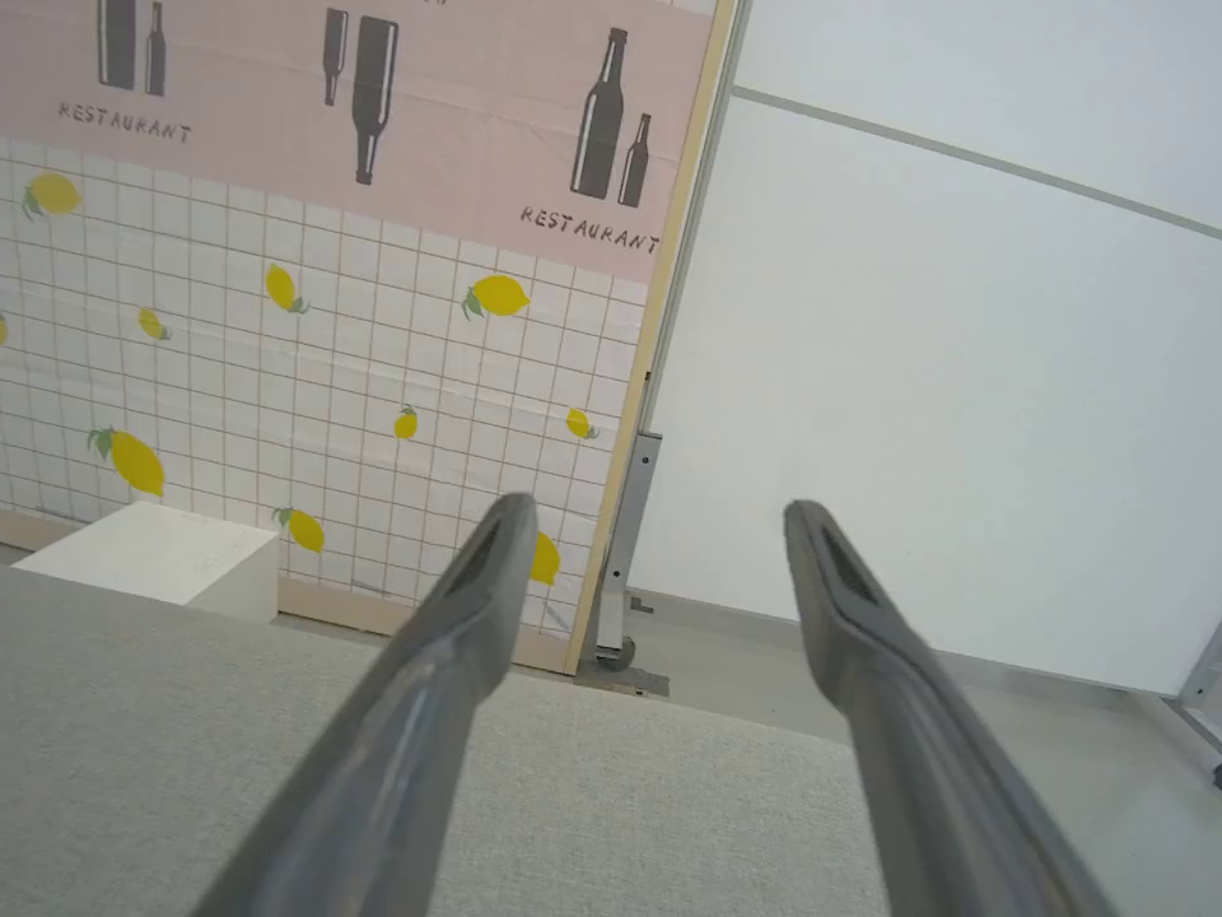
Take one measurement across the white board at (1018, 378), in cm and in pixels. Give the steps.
True size ≈ 79.4 cm
Opposite edges: (944, 650), (1069, 193)
Apparent size = √((1069 - 944)² + (650 - 193)²) = 474 px
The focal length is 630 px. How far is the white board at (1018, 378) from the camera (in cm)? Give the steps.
Depth = focal length × true size / apparent size = 630 × 79.4 / 474 = 105.5 cm
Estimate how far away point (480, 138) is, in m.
0.76
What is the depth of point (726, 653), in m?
1.15
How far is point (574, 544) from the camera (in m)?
0.92
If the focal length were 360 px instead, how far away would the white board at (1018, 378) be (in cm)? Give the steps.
Depth = focal length × true size / apparent size = 360 × 79.4 / 474 = 60.3 cm
